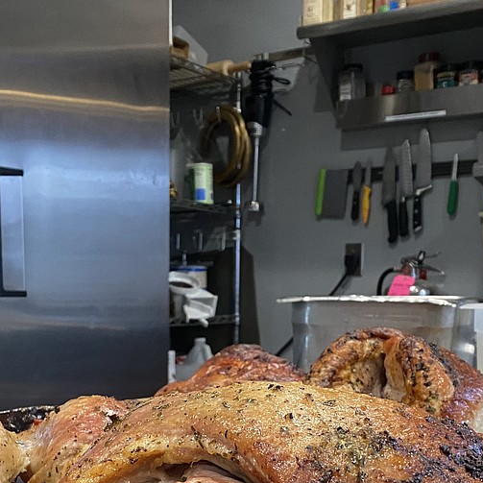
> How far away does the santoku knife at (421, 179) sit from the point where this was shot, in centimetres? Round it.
283 centimetres.
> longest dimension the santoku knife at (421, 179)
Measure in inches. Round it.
10 inches.
